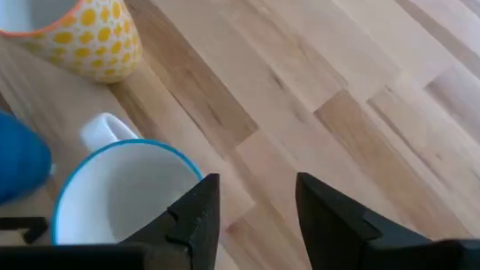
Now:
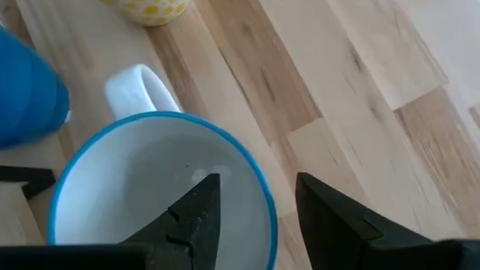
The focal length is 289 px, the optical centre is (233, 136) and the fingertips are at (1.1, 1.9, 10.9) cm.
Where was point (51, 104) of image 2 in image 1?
[37, 159]
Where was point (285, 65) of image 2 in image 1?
[223, 94]
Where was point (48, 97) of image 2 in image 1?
[34, 154]
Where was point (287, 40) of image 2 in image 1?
[221, 75]
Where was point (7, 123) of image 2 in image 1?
[3, 179]
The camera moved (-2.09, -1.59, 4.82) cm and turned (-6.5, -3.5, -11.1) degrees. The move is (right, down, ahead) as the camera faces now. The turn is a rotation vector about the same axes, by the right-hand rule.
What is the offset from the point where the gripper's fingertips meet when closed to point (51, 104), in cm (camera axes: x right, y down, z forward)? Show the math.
Same point in image 1: (37, 159)
Lens distortion: small, but there's too little parallax to triangulate reliably
Depth ≈ 19.8 cm
Right of the camera ≈ -12.7 cm
Down from the camera ≈ -2.2 cm
Offset = (right, down, depth) − fingertips = (-12.7, -2.2, 19.8) − (1.1, 1.9, 10.9) = (-13.8, -4.1, 8.9) cm
Between the fingers? no
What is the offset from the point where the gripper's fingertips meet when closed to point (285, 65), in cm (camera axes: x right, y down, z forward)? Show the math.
Same point in image 1: (223, 94)
Lens distortion: small
Without the rotation = (223, 94) rotated by (6.5, 3.5, 11.1) degrees = (252, 61)
Shift in x = 252 − 285 = -33 px
Pixels from centre = 252 − 233 = 19 px
Depth = (focal length × move right − pixels from centre × move ahead) / shift = (289 × (-2.09) − 19 × 4.82) / (-33) = (-604.01 − 91.58) / (-33) = -695.59 / (-33) = 21.1 cm
Right of the camera = (x − centre x) × depth / focal length = (285 − 233) × 21.1 / 289 = 3.8 cm
Down from the camera = (y − centre y) × depth / focal length = (65 − 136) × 21.1 / 289 = -5.2 cm
Offset = (right, down, depth) − fingertips = (3.8, -5.2, 21.1) − (1.1, 1.9, 10.9) = (2.7, -7.1, 10.2) cm
Between the fingers? no
